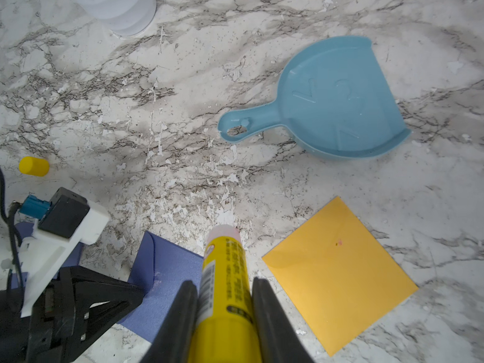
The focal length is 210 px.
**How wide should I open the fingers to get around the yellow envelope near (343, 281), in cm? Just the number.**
10.8

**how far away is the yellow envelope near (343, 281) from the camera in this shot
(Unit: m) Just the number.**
0.222

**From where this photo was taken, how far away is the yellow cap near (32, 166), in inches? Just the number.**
12.1

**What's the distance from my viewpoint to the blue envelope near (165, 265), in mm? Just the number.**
263

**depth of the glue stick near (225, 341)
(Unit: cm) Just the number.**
5.8

